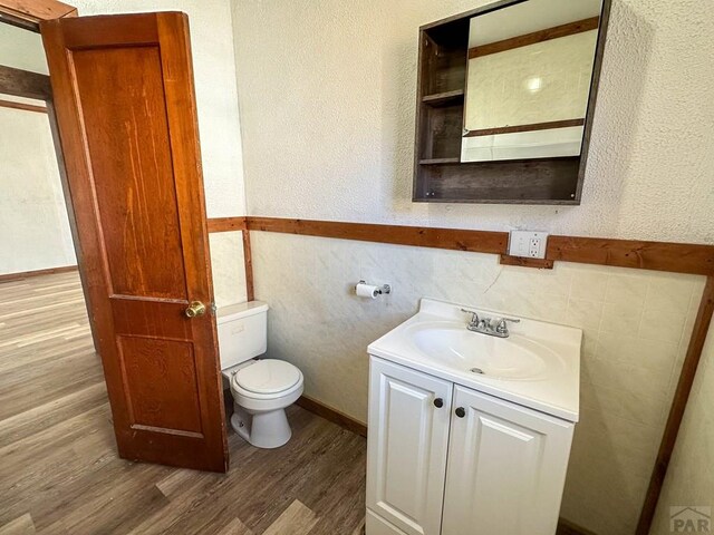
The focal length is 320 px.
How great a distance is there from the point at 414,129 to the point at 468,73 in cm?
29

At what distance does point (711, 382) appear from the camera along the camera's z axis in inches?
35.9

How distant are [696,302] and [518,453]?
29.5 inches

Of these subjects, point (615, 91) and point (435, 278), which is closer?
point (615, 91)

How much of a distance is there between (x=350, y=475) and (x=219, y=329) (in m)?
1.10

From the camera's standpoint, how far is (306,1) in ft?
5.40

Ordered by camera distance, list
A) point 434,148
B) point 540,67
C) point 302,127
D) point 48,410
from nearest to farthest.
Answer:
point 540,67 < point 434,148 < point 302,127 < point 48,410

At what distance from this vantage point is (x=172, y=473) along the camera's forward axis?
1.69 metres

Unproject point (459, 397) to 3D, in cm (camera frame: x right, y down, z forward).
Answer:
(32, 41, 100)

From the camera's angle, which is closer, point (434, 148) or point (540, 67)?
point (540, 67)

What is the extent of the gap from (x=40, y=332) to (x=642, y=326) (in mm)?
4664

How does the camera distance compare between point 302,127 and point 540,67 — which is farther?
point 302,127

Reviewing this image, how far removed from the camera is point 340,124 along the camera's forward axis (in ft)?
5.42

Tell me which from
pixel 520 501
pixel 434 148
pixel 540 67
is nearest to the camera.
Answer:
pixel 520 501

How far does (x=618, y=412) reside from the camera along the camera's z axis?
1192 millimetres

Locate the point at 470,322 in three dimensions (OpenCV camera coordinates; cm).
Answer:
(48, 24, 137)

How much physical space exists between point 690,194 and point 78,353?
4058 millimetres

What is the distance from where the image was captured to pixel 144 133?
1.35 metres

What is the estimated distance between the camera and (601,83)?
105 centimetres

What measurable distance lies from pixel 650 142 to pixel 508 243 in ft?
1.70

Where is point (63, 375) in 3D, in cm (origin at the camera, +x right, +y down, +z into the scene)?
(-231, 85, 252)

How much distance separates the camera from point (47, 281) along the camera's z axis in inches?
193

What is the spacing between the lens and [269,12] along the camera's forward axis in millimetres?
1786
